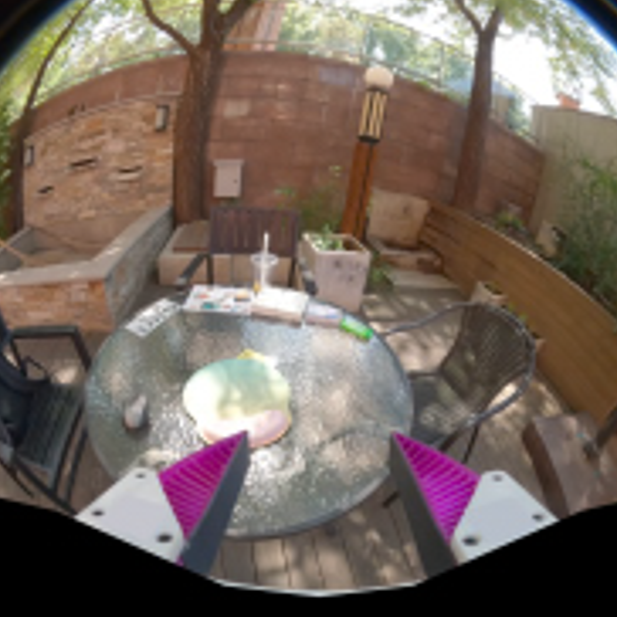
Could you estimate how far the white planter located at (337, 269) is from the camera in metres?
~2.15 m

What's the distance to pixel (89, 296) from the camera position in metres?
~1.60 m

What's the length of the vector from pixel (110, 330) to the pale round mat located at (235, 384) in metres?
~1.69 m

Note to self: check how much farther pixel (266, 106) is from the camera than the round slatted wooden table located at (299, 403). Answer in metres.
The camera can't see the round slatted wooden table from here.

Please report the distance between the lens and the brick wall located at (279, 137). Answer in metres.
~3.14 m

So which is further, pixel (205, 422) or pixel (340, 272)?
Pixel (340, 272)

